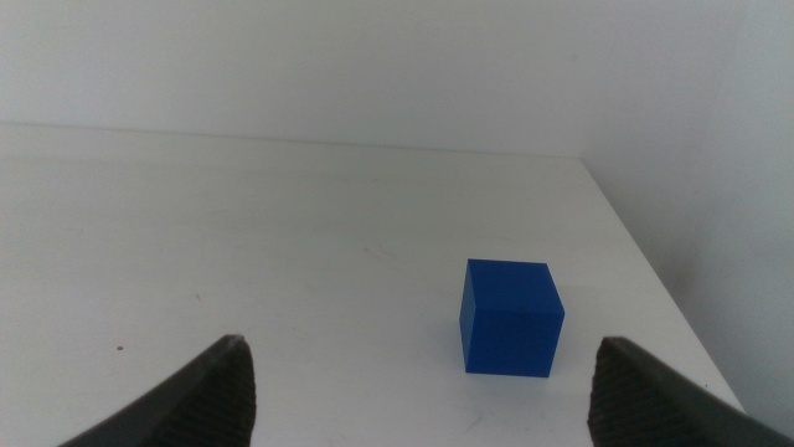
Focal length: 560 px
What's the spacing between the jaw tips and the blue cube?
Measured at the fingertips, my distance to the blue cube is 20.7 cm.
